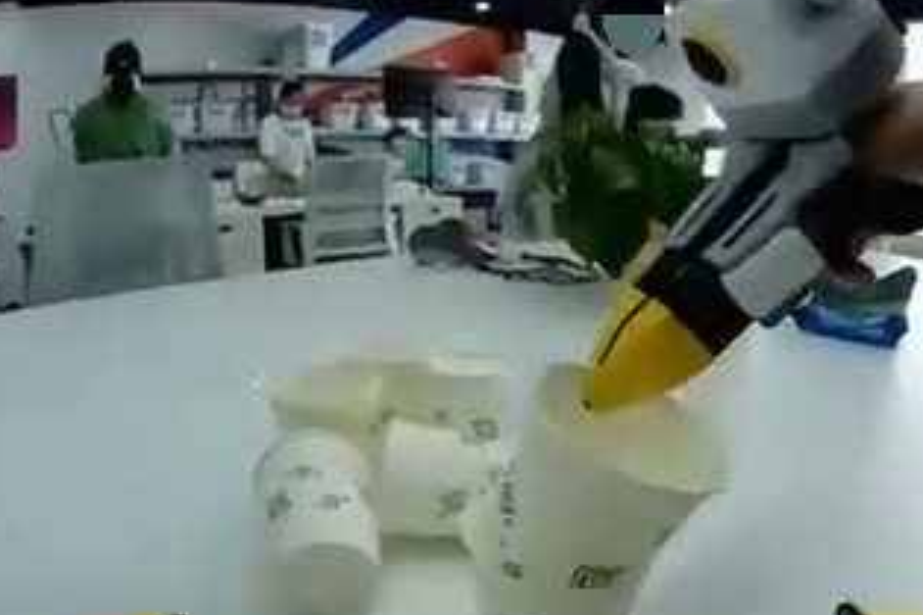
Query: If each half of the frame held a separate inventory, which half's inventory, left or right, would be missing the plant?
Result: Left.
Query: Someone ordered these by distance from the lens, farthest first: the white printed paper cup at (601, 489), then the plant. Is that wrong or correct?
Result: Wrong.
Query: With y measured upward from the image's bottom edge, is the y of the plant less than the y of the white printed paper cup?
Result: No.
